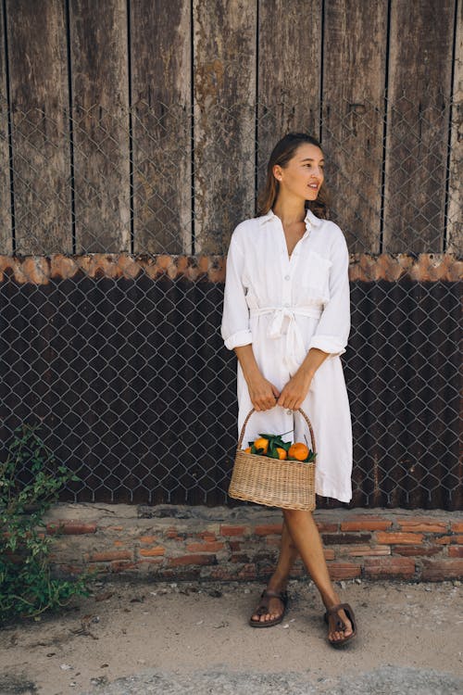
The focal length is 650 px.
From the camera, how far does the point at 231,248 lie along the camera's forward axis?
9.43 ft

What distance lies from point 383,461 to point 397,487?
152 millimetres

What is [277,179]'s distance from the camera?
9.54 feet

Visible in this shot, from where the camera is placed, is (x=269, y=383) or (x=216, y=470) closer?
(x=269, y=383)

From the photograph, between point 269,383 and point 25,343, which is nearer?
point 269,383

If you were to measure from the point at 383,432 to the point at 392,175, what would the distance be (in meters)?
1.29

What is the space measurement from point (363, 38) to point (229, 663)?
2905 mm

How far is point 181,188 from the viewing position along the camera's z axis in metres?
3.24

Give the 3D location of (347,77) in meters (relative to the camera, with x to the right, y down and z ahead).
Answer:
(0.57, -1.32, 3.18)

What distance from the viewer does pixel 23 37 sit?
3170mm

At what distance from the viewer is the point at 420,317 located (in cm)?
327

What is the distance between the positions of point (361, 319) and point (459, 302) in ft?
1.63

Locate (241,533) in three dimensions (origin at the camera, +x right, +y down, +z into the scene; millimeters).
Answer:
(50, 953, 3338)

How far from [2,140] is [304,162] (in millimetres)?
1528

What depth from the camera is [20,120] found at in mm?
3203

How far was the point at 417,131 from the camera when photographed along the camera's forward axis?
3.20m

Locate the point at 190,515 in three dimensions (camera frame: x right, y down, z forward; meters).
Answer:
(-0.21, 0.86, 3.34)

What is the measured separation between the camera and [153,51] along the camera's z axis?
10.4 feet

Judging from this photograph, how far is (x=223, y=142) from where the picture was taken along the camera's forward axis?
321 cm

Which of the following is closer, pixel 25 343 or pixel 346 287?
pixel 346 287

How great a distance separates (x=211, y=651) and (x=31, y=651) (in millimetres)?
764
